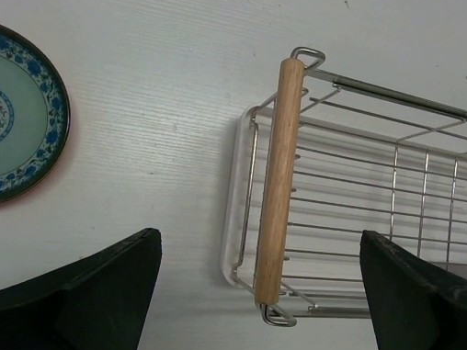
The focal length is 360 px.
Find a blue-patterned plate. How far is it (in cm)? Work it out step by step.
Pixel: (26, 97)
Edge pixels: (27, 40), (27, 189)
Size in pixels = 189 − 40 = 149 px
Real size ≈ 12.3 cm
Distance = focal length × real size / size in pixels = 360 × 12.3 / 149 = 29.7 cm
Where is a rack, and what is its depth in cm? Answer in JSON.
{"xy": [461, 185], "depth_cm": 48.0}
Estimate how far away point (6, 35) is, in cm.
29.2
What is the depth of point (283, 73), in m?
0.22
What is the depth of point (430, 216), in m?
0.46
